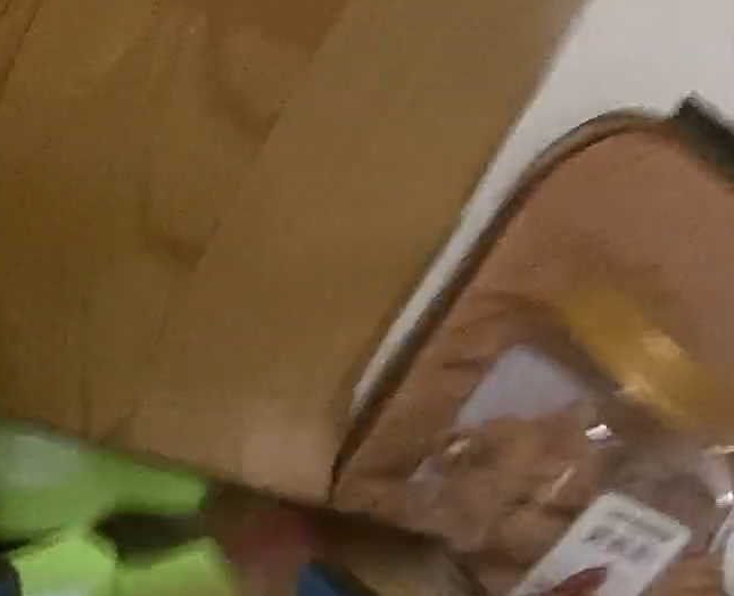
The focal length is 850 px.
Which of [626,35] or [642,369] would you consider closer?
[642,369]

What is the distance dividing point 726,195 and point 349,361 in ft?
0.626

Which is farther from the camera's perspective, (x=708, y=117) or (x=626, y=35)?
(x=708, y=117)

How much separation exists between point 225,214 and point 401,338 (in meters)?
0.096

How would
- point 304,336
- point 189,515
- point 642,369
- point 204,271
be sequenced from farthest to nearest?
point 304,336 > point 204,271 > point 642,369 > point 189,515

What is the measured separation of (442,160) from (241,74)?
86 millimetres

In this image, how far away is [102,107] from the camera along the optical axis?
24.9cm

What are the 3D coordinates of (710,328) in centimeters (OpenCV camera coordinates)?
(17.9, 1.2, 41.4)

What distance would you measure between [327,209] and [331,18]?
73 millimetres

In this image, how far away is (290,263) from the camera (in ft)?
1.032

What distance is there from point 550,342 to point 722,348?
19.3cm

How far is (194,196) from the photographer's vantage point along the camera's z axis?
281mm

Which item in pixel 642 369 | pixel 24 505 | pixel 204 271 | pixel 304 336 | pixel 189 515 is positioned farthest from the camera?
pixel 304 336

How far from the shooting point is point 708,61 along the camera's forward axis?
1.106ft

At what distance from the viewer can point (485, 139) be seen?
0.315 meters

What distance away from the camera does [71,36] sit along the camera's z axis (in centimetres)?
23.2

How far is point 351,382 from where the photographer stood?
1.162 ft

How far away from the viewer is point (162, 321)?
30.5cm

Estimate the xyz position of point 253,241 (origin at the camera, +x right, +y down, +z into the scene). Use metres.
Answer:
(-0.040, -0.020, 0.302)

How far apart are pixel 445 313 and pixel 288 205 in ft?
0.258

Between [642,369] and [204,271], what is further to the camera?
[204,271]

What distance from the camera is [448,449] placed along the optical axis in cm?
31.0

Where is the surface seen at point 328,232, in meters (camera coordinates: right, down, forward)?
(-0.014, -0.024, 0.313)
